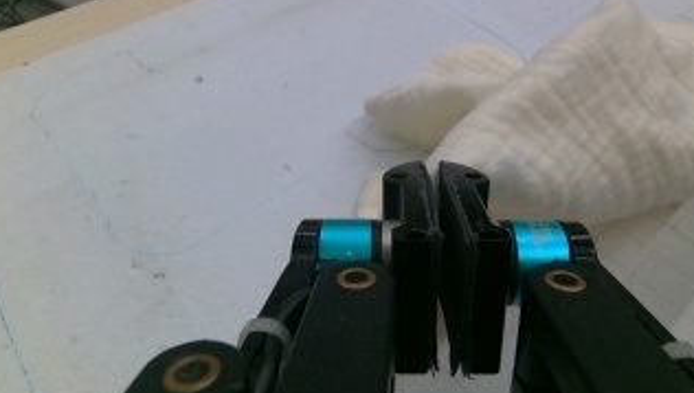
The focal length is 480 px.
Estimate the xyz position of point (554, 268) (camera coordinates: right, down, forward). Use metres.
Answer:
(0.032, 0.011, 0.071)

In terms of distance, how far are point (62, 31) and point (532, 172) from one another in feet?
1.148

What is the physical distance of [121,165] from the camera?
273mm

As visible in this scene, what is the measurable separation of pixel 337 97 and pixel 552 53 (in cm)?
15.1

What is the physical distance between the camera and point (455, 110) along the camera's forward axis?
242 millimetres

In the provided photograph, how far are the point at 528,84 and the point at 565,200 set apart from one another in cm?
4.7

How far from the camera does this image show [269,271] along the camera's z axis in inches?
8.99

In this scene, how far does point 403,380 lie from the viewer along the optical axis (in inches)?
7.66

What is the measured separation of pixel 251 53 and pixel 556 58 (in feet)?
0.718

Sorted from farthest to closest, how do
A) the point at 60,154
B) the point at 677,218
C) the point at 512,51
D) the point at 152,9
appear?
the point at 152,9, the point at 512,51, the point at 60,154, the point at 677,218

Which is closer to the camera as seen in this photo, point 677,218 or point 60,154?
point 677,218

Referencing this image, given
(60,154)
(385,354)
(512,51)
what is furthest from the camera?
(512,51)

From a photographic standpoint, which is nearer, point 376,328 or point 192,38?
point 376,328

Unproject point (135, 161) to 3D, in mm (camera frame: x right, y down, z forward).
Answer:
(-117, -20, 275)

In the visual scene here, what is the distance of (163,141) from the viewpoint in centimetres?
28.4

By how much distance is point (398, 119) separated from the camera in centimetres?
26.7

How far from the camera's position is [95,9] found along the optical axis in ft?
1.234

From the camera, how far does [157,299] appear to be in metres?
0.223

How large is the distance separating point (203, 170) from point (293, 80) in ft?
0.287

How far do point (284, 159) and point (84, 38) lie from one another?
0.640 ft

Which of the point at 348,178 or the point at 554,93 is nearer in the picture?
the point at 554,93

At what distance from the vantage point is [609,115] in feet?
0.582

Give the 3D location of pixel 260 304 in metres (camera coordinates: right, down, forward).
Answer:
(-0.038, 0.048, 0.218)
